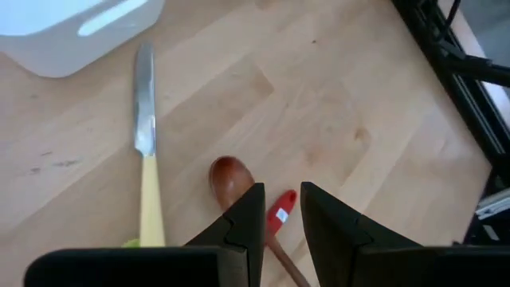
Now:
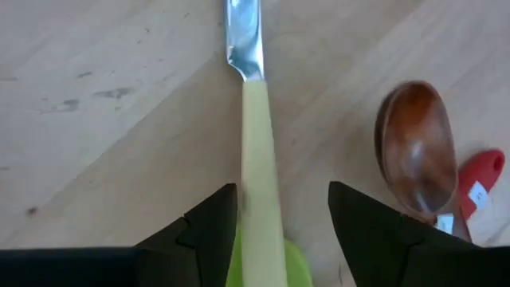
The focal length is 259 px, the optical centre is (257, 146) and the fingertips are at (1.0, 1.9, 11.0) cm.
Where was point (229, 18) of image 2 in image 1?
[138, 122]
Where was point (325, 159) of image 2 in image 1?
[194, 198]
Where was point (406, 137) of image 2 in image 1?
[225, 183]
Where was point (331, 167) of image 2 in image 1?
[198, 202]
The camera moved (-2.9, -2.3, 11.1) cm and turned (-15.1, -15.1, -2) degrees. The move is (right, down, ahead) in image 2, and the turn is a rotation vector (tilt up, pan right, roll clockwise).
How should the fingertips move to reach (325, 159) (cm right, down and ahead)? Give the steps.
In image 1: (194, 198)
Lens distortion: small
Without the rotation = (194, 198) rotated by (15.1, 15.1, 2) degrees = (264, 127)
Disparity in x = 264 − 325 = -61 px
Pixels from centre = 264 − 257 = 7 px
Depth = (focal length × move right − pixels from centre × move ahead) ÷ disparity = (259 × (-2.9) − 7 × 11.1) ÷ (-61) = (-751.1 − 77.7) ÷ (-61) = -828.8 ÷ (-61) = 13.6 cm
Right of the camera = (x − centre x) × depth ÷ focal length = (325 − 257) × 13.6 ÷ 259 = 3.6 cm
Down from the camera = (y − centre y) × depth ÷ focal length = (159 − 146) × 13.6 ÷ 259 = 0.7 cm
Offset = (right, down, depth) − fingertips = (3.6, 0.7, 13.6) − (1.0, 1.9, 11.0) = (2.6, -1.2, 2.6) cm
Between the fingers? no
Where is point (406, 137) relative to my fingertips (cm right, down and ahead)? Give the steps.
In image 1: (225, 183)
Lens distortion: small
Without the rotation = (225, 183) rotated by (15.1, 15.1, 2) degrees = (294, 114)
Disparity in x = 294 − 406 = -112 px
Pixels from centre = 294 − 257 = 37 px
Depth = (focal length × move right − pixels from centre × move ahead) ÷ disparity = (259 × (-2.9) − 37 × 11.1) ÷ (-112) = (-751.1 − 410.7) ÷ (-112) = -1161.8 ÷ (-112) = 10.4 cm
Right of the camera = (x − centre x) × depth ÷ focal length = (406 − 257) × 10.4 ÷ 259 = 6.0 cm
Down from the camera = (y − centre y) × depth ÷ focal length = (137 − 146) × 10.4 ÷ 259 = -0.4 cm
Offset = (right, down, depth) − fingertips = (6.0, -0.4, 10.4) − (1.0, 1.9, 11.0) = (5.0, -2.3, -0.6) cm
Between the fingers? no
